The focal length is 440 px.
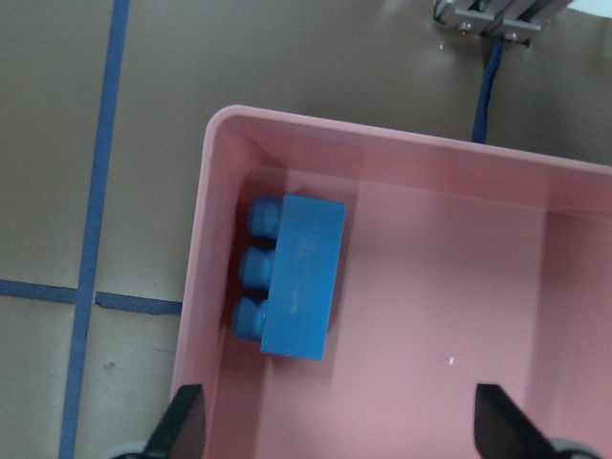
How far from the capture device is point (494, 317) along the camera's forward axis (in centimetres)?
30.4

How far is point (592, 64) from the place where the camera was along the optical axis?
12.10 inches

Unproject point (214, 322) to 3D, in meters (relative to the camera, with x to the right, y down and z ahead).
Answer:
(-0.055, 0.053, 0.258)

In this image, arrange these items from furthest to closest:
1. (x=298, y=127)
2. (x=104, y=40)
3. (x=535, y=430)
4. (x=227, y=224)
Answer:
(x=104, y=40), (x=227, y=224), (x=298, y=127), (x=535, y=430)

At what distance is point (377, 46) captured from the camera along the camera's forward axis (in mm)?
298

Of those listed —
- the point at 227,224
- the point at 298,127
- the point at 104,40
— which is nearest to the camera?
the point at 298,127

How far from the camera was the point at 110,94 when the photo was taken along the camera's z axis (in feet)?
0.95

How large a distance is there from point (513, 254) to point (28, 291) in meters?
0.32

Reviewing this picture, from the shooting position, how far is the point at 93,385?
0.955 feet

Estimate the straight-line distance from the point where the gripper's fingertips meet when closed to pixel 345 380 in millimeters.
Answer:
145

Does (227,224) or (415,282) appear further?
(415,282)

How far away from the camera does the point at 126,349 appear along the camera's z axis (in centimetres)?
29.2

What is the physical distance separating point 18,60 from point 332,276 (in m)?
0.24

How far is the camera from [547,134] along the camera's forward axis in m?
0.31

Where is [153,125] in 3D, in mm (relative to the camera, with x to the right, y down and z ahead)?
(-101, -69, 290)

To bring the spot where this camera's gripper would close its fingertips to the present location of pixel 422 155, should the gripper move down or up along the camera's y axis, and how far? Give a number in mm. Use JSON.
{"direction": "up", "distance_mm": 94}

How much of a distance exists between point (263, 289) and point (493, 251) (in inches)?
6.27

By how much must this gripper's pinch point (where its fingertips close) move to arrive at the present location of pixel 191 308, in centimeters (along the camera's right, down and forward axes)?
(-6.3, -2.4, 3.2)

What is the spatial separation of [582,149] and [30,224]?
376mm

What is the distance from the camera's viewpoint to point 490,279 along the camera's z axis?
11.93 inches

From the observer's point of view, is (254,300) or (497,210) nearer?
(254,300)

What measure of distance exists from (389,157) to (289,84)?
0.11m

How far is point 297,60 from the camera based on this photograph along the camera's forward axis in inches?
11.62

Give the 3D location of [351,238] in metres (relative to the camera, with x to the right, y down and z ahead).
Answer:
(0.029, 0.005, 0.297)

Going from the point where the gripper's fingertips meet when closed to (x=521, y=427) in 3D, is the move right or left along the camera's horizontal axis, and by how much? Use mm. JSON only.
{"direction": "right", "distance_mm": 43}

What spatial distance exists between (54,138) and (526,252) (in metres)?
0.32

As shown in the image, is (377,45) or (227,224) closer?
(227,224)
